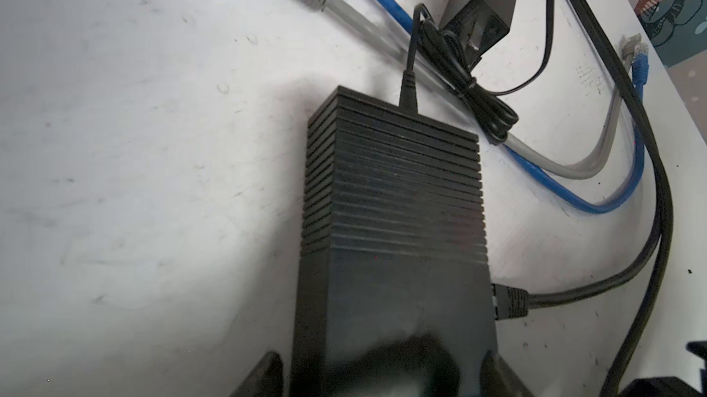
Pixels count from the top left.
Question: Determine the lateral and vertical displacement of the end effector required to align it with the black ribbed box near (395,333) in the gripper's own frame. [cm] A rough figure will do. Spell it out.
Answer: right: one centimetre; up: one centimetre

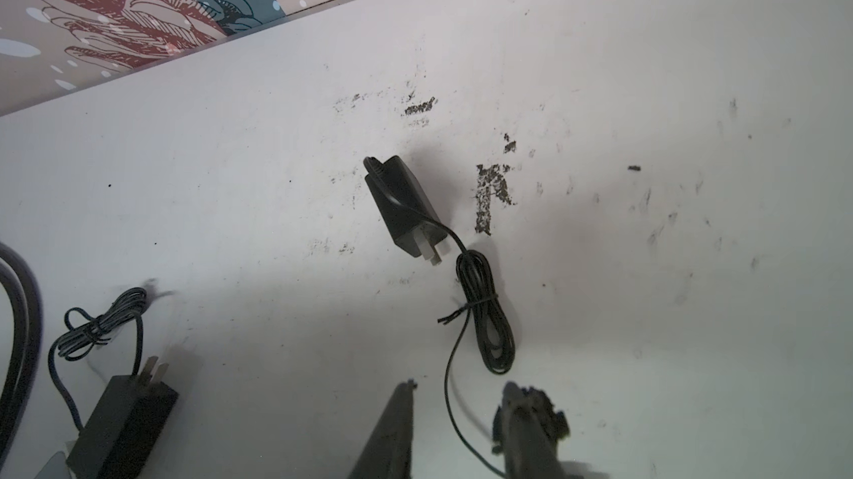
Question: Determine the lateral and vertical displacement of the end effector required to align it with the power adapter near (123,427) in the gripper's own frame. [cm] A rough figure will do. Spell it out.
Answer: left: twenty centimetres; down: twelve centimetres

